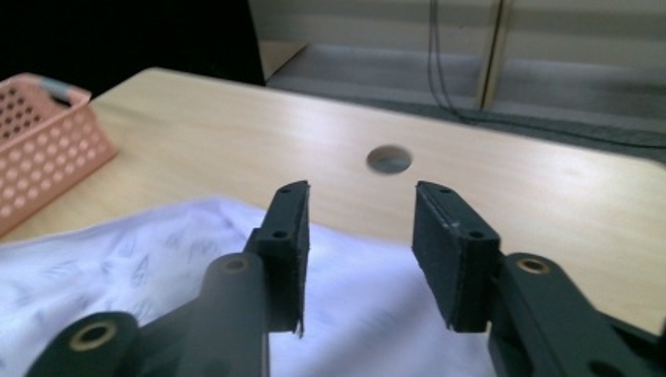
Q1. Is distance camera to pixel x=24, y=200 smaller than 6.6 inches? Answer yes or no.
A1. No

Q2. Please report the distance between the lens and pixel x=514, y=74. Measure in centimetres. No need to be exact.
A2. Roughly 157 centimetres.

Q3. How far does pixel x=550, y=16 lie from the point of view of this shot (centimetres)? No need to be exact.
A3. Roughly 113 centimetres.

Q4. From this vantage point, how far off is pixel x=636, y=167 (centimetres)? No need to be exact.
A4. 32 centimetres.

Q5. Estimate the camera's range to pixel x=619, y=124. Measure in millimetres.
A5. It's about 1282 millimetres away.

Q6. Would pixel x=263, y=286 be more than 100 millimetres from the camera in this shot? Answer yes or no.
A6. No

